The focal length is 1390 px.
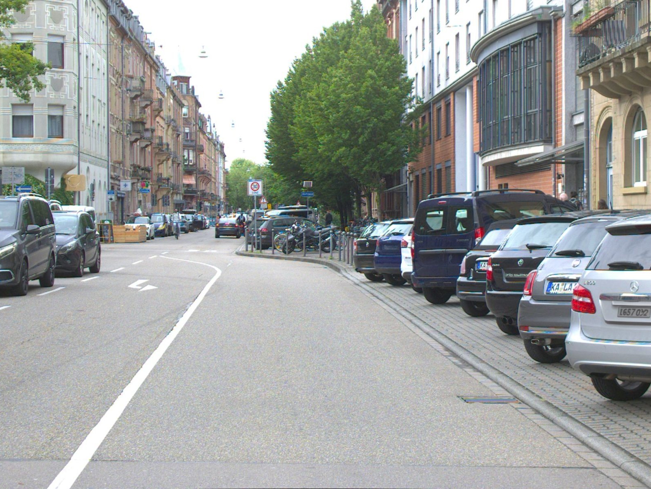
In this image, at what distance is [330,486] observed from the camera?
8.12 metres

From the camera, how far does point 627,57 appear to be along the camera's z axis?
98.2 feet

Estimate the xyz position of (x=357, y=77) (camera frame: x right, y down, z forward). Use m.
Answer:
(1.54, -7.96, 67.01)

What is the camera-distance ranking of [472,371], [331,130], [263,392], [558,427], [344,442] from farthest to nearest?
[331,130], [472,371], [263,392], [558,427], [344,442]

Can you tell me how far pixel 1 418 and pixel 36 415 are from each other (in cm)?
27

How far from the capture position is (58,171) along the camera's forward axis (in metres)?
73.7

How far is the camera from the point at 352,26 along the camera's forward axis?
254 ft

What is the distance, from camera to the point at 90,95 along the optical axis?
7555 cm

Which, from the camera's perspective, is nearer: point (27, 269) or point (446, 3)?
point (27, 269)

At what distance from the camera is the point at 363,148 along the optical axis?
6745 cm

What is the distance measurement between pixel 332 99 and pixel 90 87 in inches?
572

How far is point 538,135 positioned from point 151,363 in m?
31.6

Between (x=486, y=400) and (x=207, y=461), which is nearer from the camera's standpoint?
(x=207, y=461)

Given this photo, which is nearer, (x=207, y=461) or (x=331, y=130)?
(x=207, y=461)

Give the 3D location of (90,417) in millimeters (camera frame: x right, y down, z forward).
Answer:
(-1799, 1311, 10633)

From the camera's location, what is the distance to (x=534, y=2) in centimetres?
4871

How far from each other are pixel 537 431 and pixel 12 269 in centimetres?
1636

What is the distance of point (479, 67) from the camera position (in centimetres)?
6182

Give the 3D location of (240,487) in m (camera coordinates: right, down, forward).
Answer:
(-0.49, 1.39, 8.03)

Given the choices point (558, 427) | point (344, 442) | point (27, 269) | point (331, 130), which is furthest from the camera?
point (331, 130)

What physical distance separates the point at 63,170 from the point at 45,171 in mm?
13330

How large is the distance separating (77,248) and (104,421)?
23.5m

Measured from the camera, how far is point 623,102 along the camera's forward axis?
3605 centimetres
